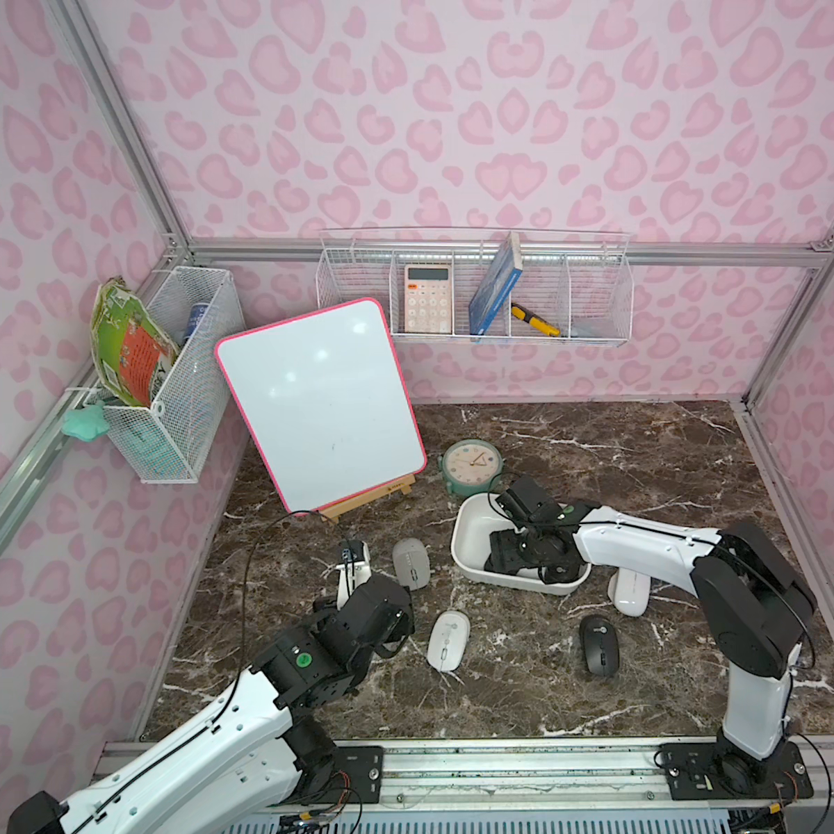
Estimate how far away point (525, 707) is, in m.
0.811
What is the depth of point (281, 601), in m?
0.926
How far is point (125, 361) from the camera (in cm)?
74.2
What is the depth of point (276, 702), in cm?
50.8
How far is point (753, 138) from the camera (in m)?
0.845
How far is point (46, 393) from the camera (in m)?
0.686
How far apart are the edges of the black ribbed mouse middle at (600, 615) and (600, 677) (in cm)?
9.8
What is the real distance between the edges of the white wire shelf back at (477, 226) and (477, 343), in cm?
21.7
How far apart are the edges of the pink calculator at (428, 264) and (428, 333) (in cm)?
12.6
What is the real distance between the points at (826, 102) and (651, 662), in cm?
92.6
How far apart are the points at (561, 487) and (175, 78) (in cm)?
93.9
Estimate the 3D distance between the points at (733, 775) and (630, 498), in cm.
50.3
